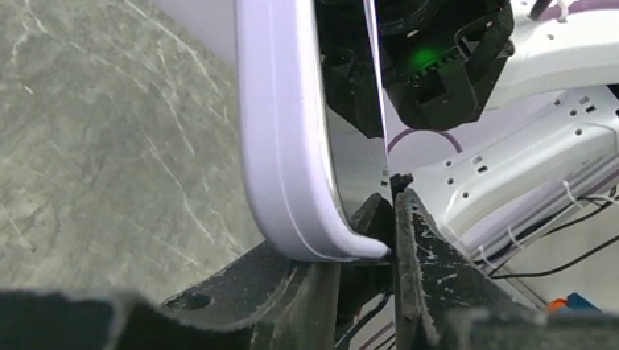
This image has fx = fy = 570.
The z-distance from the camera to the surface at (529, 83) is 13.8 inches.
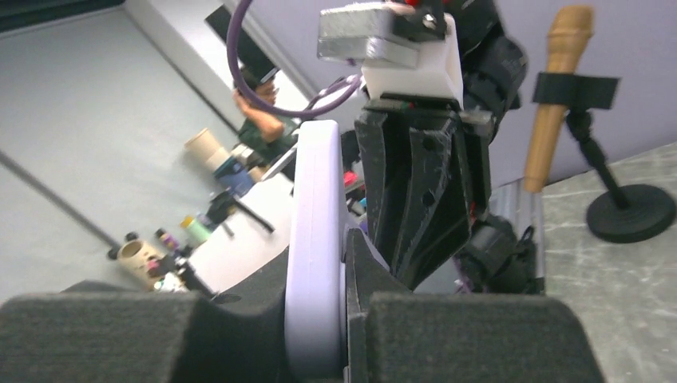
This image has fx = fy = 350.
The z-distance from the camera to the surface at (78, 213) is 88.8 inches.
